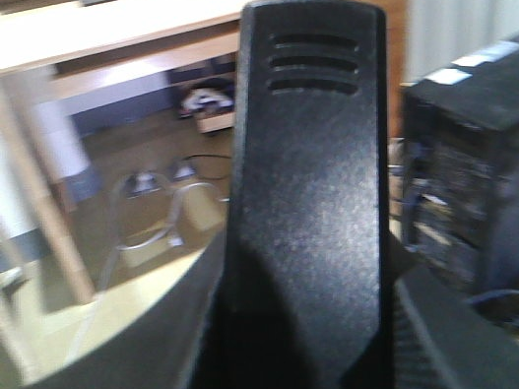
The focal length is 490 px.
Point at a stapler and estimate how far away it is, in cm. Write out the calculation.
Position in the image: (307, 178)
Opposite edges: (230, 196), (387, 196)
Size in the image = 387 - 230 = 157 px
Physical size ≈ 3.2 cm
Distance = focal length * physical size / size in the image = 490 * 3.2 / 157 = 10.0 cm
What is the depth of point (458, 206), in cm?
114.5
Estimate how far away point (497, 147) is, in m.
0.99
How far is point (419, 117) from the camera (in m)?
1.10
